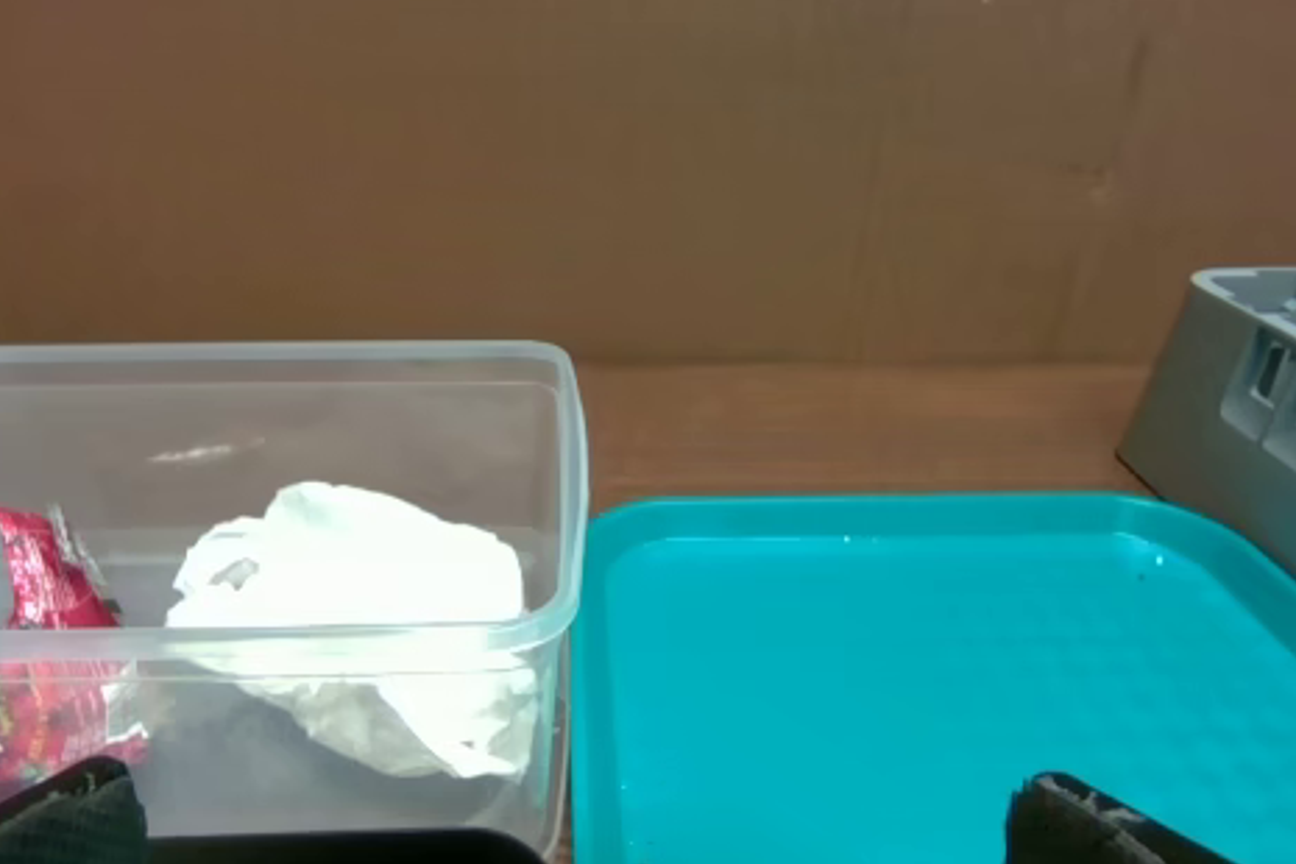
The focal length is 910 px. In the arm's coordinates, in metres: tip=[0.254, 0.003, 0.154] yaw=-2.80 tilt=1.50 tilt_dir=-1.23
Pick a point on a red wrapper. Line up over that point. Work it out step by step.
Red wrapper: at (48, 712)
Spot straight below the gripper: below the picture
Offset right in the picture ≈ -0.173 m
Offset up in the picture ≈ 0.150 m
Picture right, in the arm's axes = (cos(yaw), sin(yaw)) = (cos(-2.80), sin(-2.80)) = (-0.942, -0.335)
Picture up, in the arm's axes = (-sin(yaw), cos(yaw)) = (0.335, -0.942)
Move = offset right × picture right + offset up × picture up = -0.173 × (-0.942, -0.335) + 0.150 × (0.335, -0.942) = (0.213, -0.083) m
Target = tip + move = (0.254, 0.003) + (0.213, -0.083) = (0.467, -0.080) m
Distance to move = √(0.213² + (-0.083)²) = 0.229 m
Lined up before moving (within 0.02 m)? 0.229 ≥ 0.02, so no
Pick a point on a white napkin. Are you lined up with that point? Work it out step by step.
White napkin: at (344, 558)
Spot straight below the gripper: below the picture
Offset right in the picture ≈ -0.090 m
Offset up in the picture ≈ 0.216 m
Picture right, in the arm's axes = (cos(yaw), sin(yaw)) = (cos(-2.80), sin(-2.80)) = (-0.942, -0.335)
Picture up, in the arm's axes = (-sin(yaw), cos(yaw)) = (0.335, -0.942)
Move = offset right × picture right + offset up × picture up = -0.090 × (-0.942, -0.335) + 0.216 × (0.335, -0.942) = (0.157, -0.173) m
Target = tip + move = (0.254, 0.003) + (0.157, -0.173) = (0.411, -0.170) m
Distance to move = √(0.157² + (-0.173)²) = 0.234 m
Lined up (within 0.02 m)? 0.234 ≥ 0.02, so no
